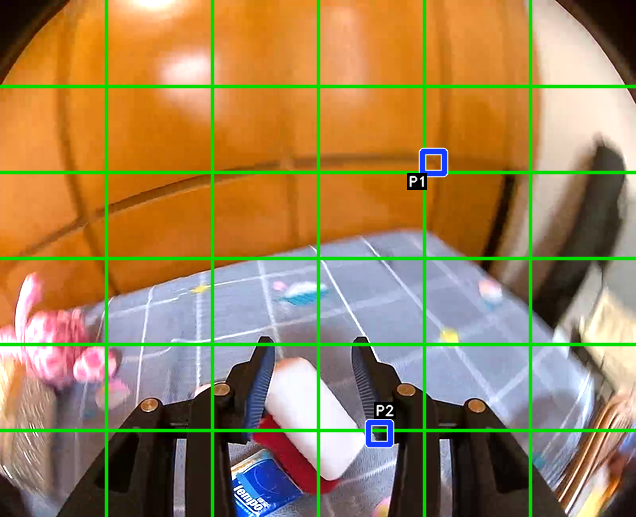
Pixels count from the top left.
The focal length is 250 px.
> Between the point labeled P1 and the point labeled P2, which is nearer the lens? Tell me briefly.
That would be the point labeled P2.
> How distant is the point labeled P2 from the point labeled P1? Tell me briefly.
The distance is about 57 cm.
